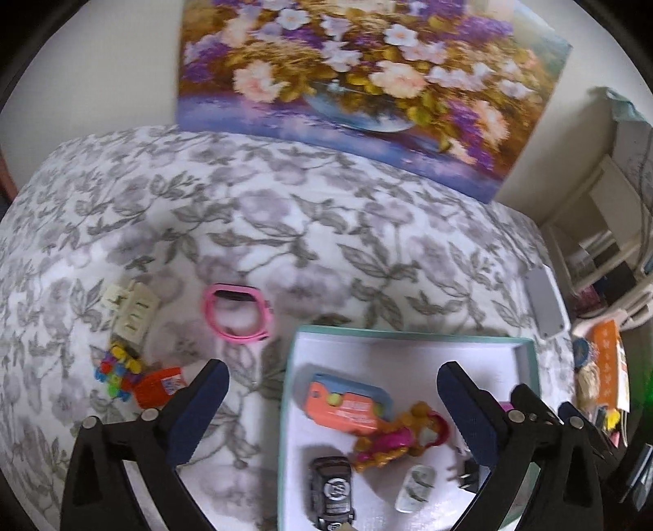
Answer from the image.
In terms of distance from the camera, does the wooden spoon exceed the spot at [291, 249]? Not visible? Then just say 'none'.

none

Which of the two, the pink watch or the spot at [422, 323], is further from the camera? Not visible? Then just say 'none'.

Farther: the spot at [422, 323]

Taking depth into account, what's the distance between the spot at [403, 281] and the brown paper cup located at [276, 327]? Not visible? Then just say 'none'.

none

